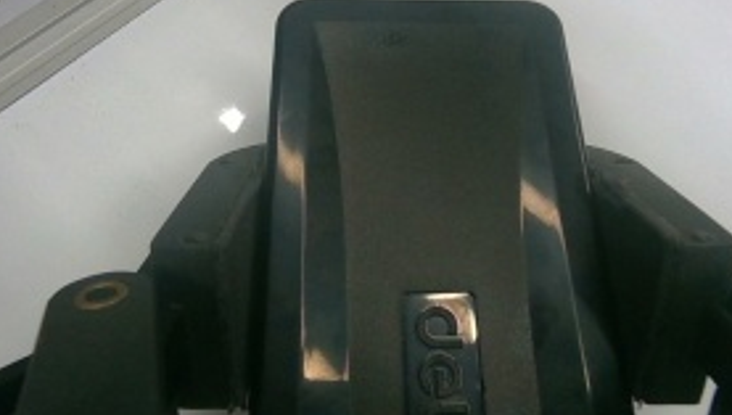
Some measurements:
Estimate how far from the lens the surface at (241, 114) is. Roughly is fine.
0.13 metres.
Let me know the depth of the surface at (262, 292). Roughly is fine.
0.08 metres.
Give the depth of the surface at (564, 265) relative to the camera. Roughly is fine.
0.08 metres.
